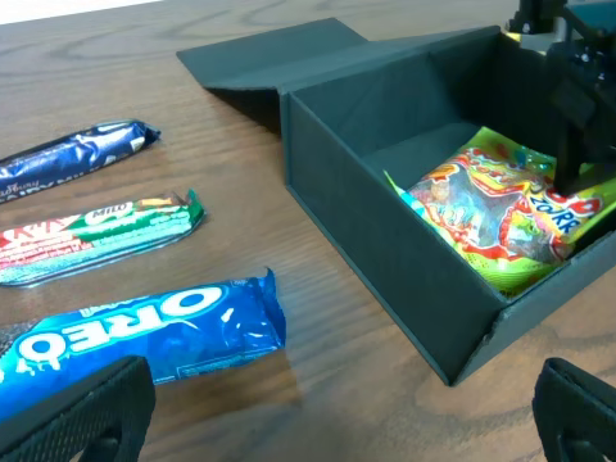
Sideways move to line up with the dark-blue glossy plastic snack packet located at (68, 158), please.
1) 193 millimeters left
2) 193 millimeters right
1)

How much left-right adjustment before the fingers are lined up with the blue Oreo packet located at (202, 327)?
1) 65 millimeters left
2) 65 millimeters right
1)

Robot, how far are your fingertips from the green packet located at (50, 249)?
1) 220 millimeters
2) 483 millimeters
3) 45 millimeters
4) 100 millimeters
1)

Is the gripper going to be short of the blue Oreo packet located at (202, 327) even after moving 180 millimeters in the direction it points?
1) No
2) Yes
1)

